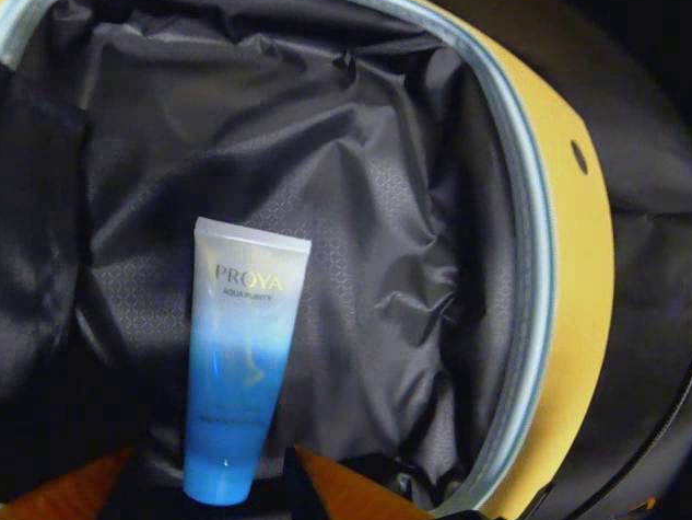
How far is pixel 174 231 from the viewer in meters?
0.124

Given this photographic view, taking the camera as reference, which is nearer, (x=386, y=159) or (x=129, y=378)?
(x=129, y=378)

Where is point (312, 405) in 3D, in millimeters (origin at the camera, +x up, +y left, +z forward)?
(-79, 13, 154)

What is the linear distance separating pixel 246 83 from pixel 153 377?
0.163 m

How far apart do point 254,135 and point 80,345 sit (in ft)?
0.421

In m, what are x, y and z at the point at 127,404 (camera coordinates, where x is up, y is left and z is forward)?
(-0.066, 0.086, 0.108)

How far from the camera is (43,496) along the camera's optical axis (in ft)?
0.161

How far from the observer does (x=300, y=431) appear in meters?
0.150

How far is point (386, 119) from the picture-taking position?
0.188 m

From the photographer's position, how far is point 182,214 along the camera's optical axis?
0.413ft

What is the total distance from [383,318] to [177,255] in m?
0.106

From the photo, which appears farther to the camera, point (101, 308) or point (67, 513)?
point (101, 308)

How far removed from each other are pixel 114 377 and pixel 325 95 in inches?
7.34

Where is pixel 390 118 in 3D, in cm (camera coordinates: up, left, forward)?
(9.3, -3.3, 19.0)

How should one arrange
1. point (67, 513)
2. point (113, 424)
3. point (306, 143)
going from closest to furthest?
1. point (67, 513)
2. point (113, 424)
3. point (306, 143)

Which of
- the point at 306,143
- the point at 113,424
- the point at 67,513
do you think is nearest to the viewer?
the point at 67,513

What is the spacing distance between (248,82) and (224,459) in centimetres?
19.6

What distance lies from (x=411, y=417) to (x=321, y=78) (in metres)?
0.220

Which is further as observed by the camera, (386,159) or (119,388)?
(386,159)

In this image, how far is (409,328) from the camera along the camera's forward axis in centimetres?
18.5

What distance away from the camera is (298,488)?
0.098 metres

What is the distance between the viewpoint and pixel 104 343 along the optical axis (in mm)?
105

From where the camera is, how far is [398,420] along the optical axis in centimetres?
17.9
